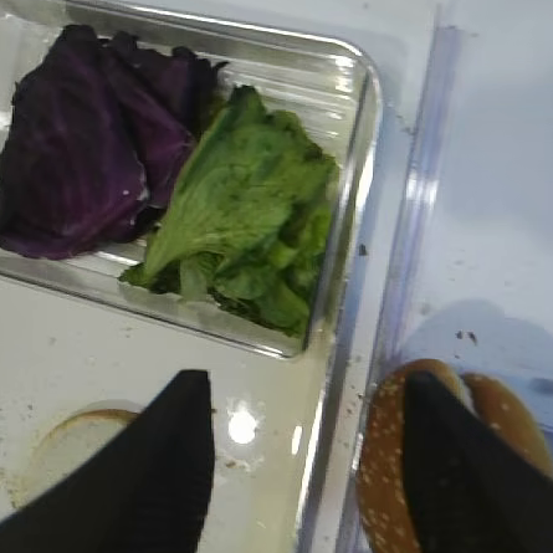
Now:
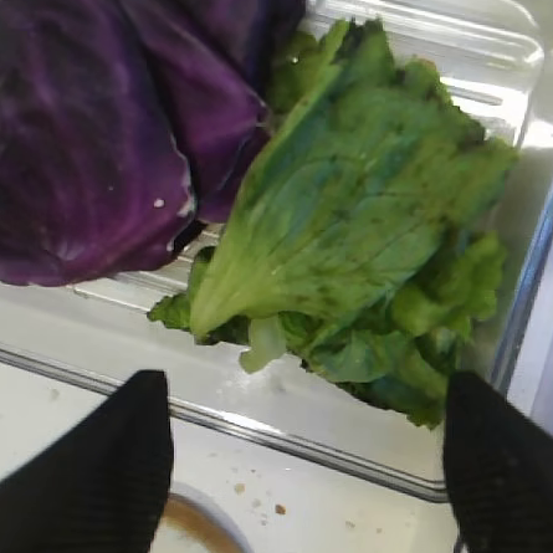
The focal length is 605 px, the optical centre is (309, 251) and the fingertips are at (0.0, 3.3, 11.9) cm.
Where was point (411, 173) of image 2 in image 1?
[277, 173]
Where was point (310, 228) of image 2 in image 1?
[216, 205]
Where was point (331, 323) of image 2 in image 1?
[227, 258]
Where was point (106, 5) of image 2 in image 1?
[98, 79]
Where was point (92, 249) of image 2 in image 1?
[84, 224]
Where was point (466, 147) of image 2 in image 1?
[309, 158]
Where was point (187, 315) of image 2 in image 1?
[144, 275]
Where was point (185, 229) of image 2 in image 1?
[142, 211]
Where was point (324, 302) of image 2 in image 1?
[223, 246]
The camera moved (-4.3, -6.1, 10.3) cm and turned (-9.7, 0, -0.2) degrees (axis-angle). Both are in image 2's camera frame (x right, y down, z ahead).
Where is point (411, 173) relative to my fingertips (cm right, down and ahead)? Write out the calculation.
In image 1: (277, 173)
Lens distortion: small
With the camera's turn undone = (277, 173) rotated by (9.7, 0, 0.2) degrees = (276, 65)
Shift in x = 276 - 411 = -135 px
Pixels from centre = 276 - 309 = -33 px
Depth = (focal length × move right - pixels from centre × move ahead) / shift = (605 × (-4.3) - (-33) × 10.3) / (-135) = (-2601.5 - (-339.9)) / (-135) = -2261.6 / (-135) = 16.8 cm
Right of the camera = (x - centre x) × depth / focal length = (411 - 309) × 16.8 / 605 = 2.8 cm
Down from the camera = (y - centre y) × depth / focal length = (173 - 251) × 16.8 / 605 = -2.2 cm
Offset = (right, down, depth) - fingertips = (2.8, -2.2, 16.8) - (0.0, 3.3, 11.9) = (2.8, -5.5, 4.9) cm
Between the fingers? no
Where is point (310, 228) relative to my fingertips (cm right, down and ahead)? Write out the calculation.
In image 1: (216, 205)
Lens distortion: small
With the camera's turn undone = (216, 205) rotated by (9.7, 0, 0.2) degrees = (214, 99)
Shift in y = 99 - 228 = -129 px
Pixels from centre = 99 - 251 = -152 px
Depth = (focal length × move down - pixels from centre × move ahead) / shift = (605 × (-6.1) - (-152) × 10.3) / (-129) = (-3690.5 - (-1565.6)) / (-129) = -2124.9 / (-129) = 16.5 cm
Right of the camera = (x - centre x) × depth / focal length = (310 - 309) × 16.5 / 605 = 0.0 cm
Down from the camera = (y - centre y) × depth / focal length = (228 - 251) × 16.5 / 605 = -0.6 cm
Offset = (right, down, depth) - fingertips = (0.0, -0.6, 16.5) - (0.0, 3.3, 11.9) = (0.0, -3.9, 4.6) cm
Between the fingers? no
